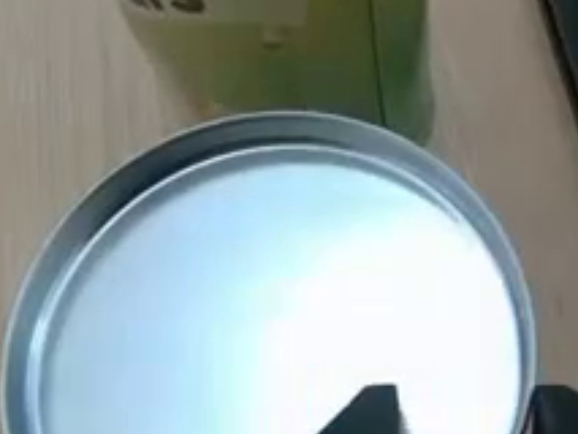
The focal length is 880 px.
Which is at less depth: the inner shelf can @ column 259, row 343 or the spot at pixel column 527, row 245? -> inner shelf can @ column 259, row 343
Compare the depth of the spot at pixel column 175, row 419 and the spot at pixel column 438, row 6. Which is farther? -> spot at pixel column 438, row 6
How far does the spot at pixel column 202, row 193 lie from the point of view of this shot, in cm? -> 12.9
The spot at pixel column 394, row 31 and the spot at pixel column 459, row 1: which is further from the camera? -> spot at pixel column 459, row 1
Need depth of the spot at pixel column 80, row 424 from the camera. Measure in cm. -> 11.5
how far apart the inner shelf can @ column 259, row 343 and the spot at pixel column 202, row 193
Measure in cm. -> 2.6
